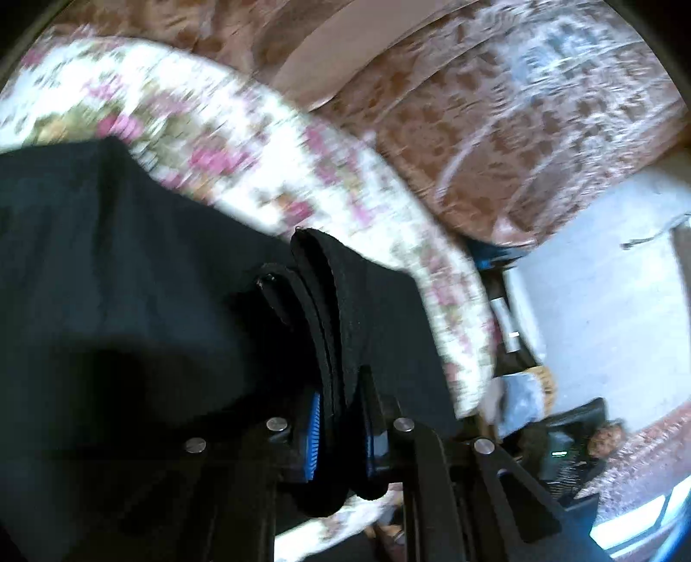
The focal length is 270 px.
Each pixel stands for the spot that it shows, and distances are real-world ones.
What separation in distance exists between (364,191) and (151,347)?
416 mm

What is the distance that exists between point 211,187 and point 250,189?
0.045 meters

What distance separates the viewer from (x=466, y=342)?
1.820ft

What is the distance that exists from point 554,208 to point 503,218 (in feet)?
0.873

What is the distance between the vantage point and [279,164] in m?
0.278

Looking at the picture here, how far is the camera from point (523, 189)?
460mm

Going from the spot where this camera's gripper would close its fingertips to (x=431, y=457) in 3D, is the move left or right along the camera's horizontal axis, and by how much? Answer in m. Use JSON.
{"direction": "right", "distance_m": 0.027}

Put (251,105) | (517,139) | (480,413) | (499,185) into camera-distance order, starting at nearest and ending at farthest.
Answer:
(251,105), (517,139), (499,185), (480,413)

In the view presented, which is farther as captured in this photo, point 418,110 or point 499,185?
point 499,185

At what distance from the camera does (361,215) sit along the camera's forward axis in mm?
389

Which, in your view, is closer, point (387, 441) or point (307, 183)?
point (387, 441)

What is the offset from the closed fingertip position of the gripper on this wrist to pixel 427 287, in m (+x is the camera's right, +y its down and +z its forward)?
(0.171, -0.061, 0.366)

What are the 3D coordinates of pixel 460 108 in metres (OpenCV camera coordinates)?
(0.250, -0.400, 0.402)

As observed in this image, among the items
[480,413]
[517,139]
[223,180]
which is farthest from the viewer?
[480,413]

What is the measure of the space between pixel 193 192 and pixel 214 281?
97mm

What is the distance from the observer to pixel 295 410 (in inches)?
3.29

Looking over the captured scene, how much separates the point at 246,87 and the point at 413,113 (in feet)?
1.176

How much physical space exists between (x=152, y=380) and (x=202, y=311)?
0.046 m

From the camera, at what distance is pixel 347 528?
6.73 inches

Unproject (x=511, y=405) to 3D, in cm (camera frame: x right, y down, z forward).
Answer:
(82.7, 50.0, 100.9)

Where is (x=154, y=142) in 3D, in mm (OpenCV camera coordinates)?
(-158, -136, 155)

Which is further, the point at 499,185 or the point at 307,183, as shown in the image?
the point at 499,185

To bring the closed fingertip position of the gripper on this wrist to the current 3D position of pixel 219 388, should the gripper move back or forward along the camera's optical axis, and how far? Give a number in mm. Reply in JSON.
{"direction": "back", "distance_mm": 19}

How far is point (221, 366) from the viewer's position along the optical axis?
0.117 meters

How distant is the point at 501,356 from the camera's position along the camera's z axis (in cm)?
81.9

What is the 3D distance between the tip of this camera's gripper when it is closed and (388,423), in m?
0.054

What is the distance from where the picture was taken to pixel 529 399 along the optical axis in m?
1.000
